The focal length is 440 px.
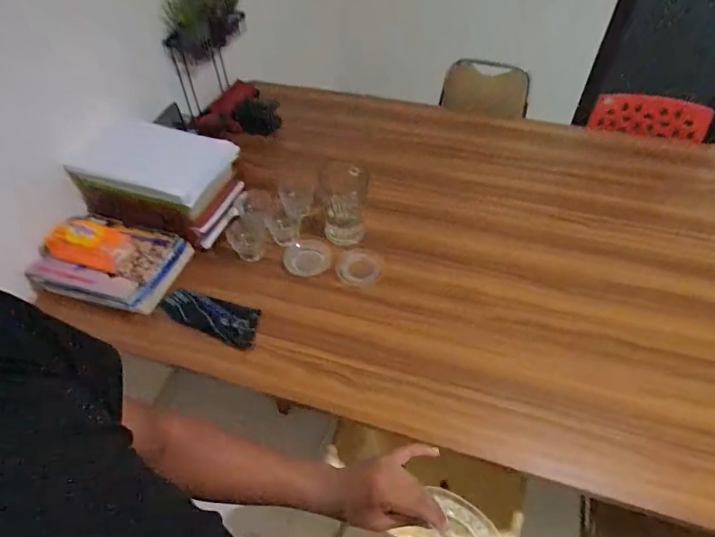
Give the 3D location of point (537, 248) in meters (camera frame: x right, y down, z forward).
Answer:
(0.538, -0.059, 1.301)

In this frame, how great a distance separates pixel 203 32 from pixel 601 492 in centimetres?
173.9

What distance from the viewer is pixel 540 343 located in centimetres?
101.9

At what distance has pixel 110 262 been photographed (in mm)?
1072

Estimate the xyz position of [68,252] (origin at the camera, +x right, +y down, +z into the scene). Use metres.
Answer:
(-0.699, -0.038, 1.056)

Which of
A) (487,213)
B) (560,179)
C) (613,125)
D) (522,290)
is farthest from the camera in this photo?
(613,125)

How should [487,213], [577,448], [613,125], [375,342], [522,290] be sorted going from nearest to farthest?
[577,448]
[375,342]
[522,290]
[487,213]
[613,125]

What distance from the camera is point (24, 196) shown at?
1.264 meters

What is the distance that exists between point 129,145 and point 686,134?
2019 millimetres

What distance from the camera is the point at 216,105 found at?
67.70 inches

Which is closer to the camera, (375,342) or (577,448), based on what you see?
(577,448)

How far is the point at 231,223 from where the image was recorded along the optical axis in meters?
1.226

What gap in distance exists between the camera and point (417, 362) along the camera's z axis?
971mm

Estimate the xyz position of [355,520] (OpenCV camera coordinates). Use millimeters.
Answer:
(-2, 303, 524)

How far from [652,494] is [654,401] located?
8.66 inches

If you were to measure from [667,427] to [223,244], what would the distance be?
1.122m

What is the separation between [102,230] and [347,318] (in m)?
0.665

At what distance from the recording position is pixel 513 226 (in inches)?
54.21

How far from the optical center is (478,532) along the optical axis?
1.905 feet

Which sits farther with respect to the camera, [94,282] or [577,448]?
[94,282]

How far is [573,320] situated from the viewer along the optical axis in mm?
1076

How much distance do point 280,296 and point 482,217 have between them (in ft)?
2.310

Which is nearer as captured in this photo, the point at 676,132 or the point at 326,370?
the point at 326,370
